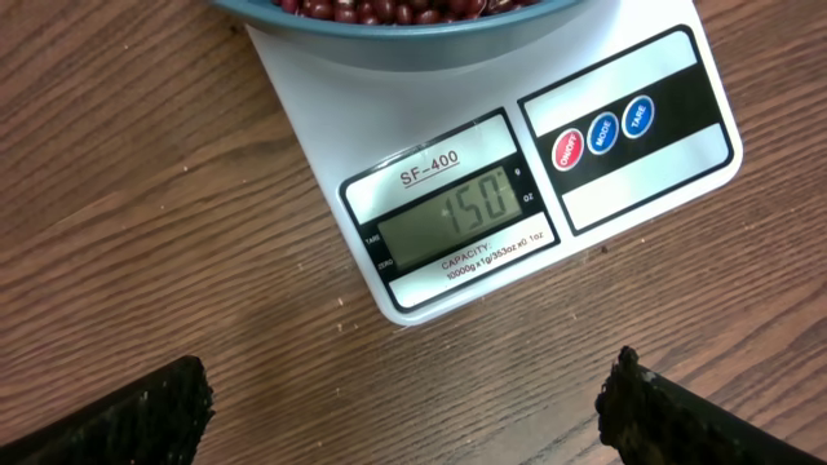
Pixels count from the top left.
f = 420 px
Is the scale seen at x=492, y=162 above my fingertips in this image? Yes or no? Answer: yes
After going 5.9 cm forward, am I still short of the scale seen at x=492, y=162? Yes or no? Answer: yes
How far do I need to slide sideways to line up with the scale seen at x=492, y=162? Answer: 3.0 cm to the right
